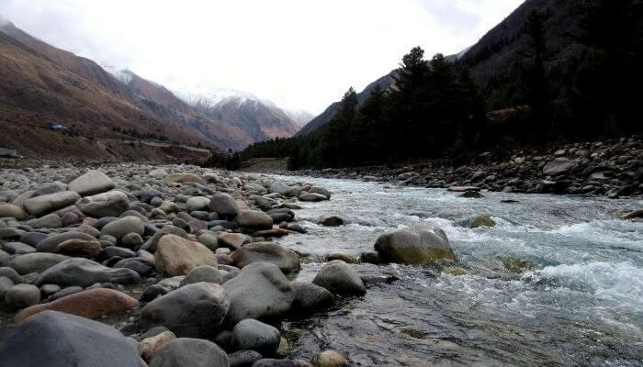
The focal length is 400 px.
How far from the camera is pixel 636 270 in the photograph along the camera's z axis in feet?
20.2

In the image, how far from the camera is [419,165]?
35.1 metres

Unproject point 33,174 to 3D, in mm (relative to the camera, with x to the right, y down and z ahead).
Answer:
(-16008, -485, 22109)

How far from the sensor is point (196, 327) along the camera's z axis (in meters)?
3.95

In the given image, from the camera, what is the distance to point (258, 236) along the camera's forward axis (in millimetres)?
9398

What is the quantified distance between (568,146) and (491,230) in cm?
1530

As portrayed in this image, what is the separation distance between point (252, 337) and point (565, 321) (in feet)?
11.6

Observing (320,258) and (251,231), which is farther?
(251,231)

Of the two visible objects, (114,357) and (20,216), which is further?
(20,216)

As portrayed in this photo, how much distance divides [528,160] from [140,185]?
2005cm

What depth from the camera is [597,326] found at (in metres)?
4.40

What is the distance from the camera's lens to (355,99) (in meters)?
64.4

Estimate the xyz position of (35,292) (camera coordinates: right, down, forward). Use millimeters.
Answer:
(-3257, 1239, 4527)

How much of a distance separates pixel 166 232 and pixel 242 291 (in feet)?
10.4

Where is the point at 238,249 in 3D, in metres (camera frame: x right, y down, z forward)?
(-1.47, 1.16, 7.05)

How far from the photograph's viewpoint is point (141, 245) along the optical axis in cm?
692

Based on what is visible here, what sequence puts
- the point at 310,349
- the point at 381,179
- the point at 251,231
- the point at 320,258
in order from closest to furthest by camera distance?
the point at 310,349 → the point at 320,258 → the point at 251,231 → the point at 381,179

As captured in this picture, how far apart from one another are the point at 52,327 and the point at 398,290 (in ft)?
14.1

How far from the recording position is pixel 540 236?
29.3 ft

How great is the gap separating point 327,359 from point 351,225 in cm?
752

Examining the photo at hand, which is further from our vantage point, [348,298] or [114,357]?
[348,298]

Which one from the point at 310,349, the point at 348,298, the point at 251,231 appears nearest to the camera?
the point at 310,349

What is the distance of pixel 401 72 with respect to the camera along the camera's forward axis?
147 feet
